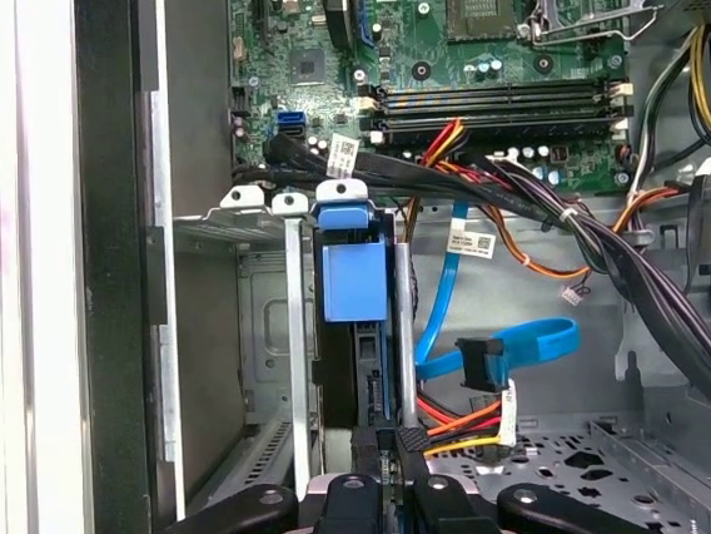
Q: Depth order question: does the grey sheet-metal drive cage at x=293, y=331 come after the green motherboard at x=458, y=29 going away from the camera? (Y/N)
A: N
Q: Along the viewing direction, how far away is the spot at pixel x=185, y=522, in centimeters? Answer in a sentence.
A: The spot at pixel x=185, y=522 is at a depth of 9.8 cm.
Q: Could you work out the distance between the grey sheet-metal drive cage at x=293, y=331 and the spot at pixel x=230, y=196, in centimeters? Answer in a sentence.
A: Measured in 3D, the distance from the grey sheet-metal drive cage at x=293, y=331 to the spot at pixel x=230, y=196 is 5.1 cm.
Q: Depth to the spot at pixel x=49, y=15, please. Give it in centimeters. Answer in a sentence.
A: In camera coordinates, the spot at pixel x=49, y=15 has a depth of 33.9 cm.
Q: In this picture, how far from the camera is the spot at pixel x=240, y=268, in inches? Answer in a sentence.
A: Looking through the camera, the spot at pixel x=240, y=268 is about 12.7 in away.
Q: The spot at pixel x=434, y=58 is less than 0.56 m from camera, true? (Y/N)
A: Y
